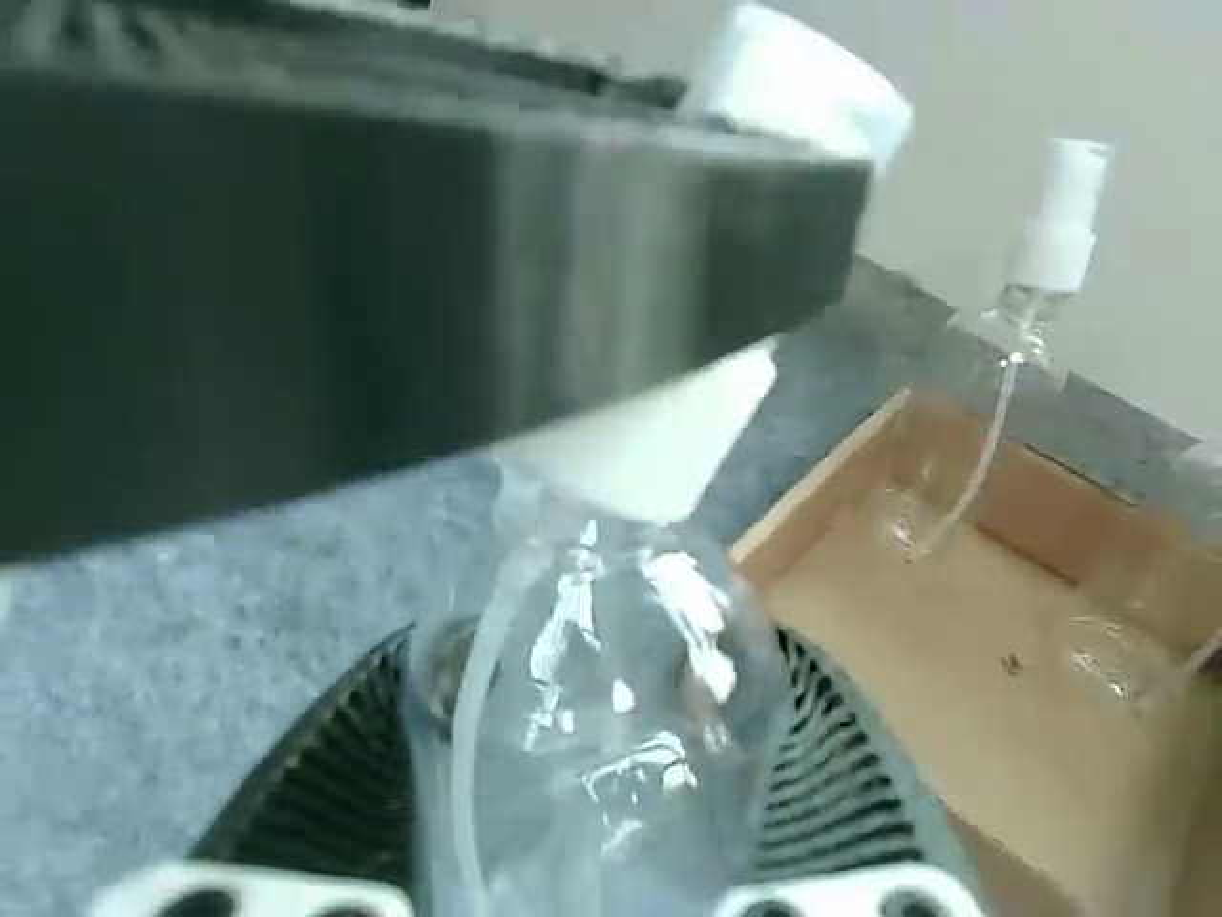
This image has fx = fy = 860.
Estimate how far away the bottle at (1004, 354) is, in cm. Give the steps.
Physical size ≈ 14.0 cm
Endpoints: (896, 541), (1098, 194)
Size in pixels = sqrt((1098 - 896)^2 + (541 - 194)^2) = 402 px
Distance from the camera = focal length * physical size / size in pixels = 860 * 14.0 / 402 = 30.0 cm
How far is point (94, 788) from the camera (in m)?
0.213
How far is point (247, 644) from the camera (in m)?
0.250
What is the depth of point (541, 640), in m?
0.093
